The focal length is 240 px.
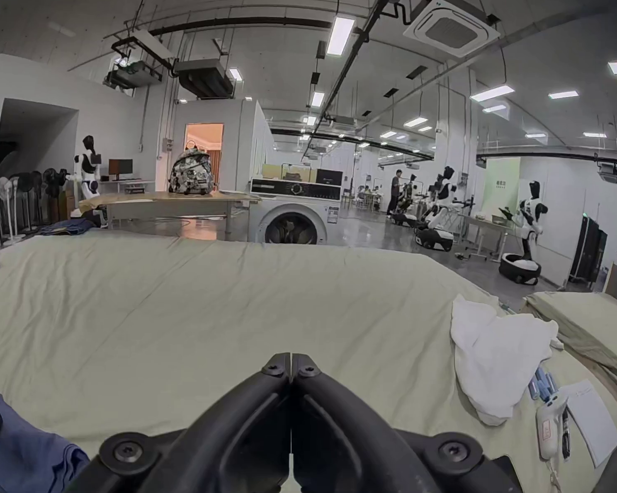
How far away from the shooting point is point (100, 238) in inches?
29.58

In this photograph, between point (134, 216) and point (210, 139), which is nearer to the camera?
point (134, 216)

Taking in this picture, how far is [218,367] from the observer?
1.016 feet

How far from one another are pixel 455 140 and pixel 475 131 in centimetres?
83.3

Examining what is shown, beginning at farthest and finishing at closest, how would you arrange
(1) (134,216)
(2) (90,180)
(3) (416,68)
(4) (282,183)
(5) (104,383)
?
(3) (416,68) → (2) (90,180) → (4) (282,183) → (1) (134,216) → (5) (104,383)

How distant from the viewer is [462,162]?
5.510m

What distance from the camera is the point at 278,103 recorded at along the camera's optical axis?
734.8 cm

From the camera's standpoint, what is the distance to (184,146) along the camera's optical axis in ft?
18.473

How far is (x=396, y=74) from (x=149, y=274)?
29.487 feet

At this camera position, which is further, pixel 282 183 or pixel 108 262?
pixel 282 183

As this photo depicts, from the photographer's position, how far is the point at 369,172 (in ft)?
24.940

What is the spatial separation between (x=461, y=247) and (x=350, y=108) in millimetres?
6151

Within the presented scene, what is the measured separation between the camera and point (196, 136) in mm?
5831

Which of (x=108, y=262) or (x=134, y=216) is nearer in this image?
(x=108, y=262)

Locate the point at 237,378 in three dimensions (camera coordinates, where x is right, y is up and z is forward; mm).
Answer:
(-101, -192, 298)

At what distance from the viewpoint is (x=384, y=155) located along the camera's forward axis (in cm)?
744.8

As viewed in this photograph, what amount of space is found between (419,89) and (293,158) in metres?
4.737

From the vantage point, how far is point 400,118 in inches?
285.80

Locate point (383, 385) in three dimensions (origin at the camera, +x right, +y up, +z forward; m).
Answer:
(0.119, -0.210, 0.309)

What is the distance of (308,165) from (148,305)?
7.787 meters

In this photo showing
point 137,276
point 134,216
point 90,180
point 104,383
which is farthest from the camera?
point 90,180

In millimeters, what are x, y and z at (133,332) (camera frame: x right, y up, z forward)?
(-313, -156, 328)

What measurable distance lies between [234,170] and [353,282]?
6135 mm
